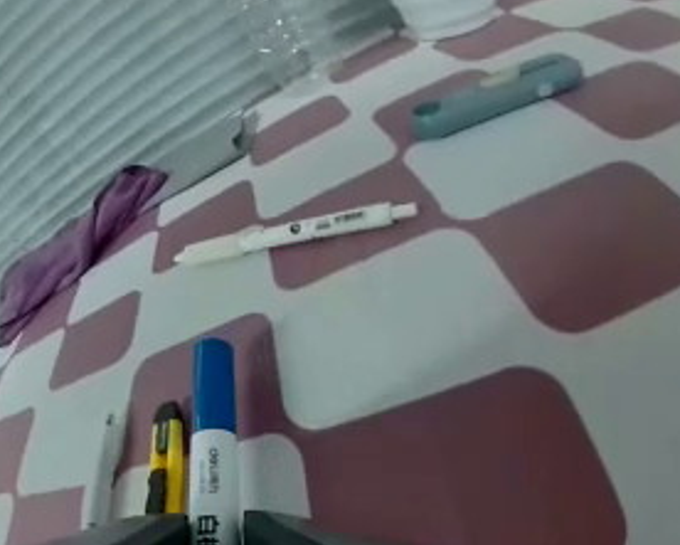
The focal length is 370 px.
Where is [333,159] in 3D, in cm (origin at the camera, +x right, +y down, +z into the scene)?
(-0.2, -7.3, 24.5)

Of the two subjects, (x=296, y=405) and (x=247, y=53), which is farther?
(x=247, y=53)

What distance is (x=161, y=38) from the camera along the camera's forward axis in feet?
1.13

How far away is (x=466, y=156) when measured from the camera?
7.84 inches

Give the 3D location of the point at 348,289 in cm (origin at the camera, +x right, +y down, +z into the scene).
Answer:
(0.4, 0.7, 16.4)

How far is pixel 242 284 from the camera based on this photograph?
19.2 cm

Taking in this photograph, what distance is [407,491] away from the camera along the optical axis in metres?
0.10

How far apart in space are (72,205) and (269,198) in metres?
0.35

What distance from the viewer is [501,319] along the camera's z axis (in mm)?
132

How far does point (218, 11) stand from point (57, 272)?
32.1 cm

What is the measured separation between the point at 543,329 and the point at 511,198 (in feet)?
0.22

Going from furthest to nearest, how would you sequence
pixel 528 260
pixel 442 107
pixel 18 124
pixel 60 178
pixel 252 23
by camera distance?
1. pixel 60 178
2. pixel 18 124
3. pixel 252 23
4. pixel 442 107
5. pixel 528 260

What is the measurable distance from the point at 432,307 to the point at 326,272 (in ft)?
0.17

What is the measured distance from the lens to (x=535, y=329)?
0.13m

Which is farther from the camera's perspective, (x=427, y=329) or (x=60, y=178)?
(x=60, y=178)

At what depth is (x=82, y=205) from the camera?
0.41m

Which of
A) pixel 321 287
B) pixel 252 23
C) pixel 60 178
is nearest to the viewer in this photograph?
pixel 321 287

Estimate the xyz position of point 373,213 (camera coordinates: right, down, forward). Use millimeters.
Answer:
(16, -27, 179)

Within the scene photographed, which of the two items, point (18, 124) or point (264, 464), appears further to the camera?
point (18, 124)

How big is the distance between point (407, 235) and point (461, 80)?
15.2cm

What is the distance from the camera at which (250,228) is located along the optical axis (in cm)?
22.6

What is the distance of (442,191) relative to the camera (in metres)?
0.19
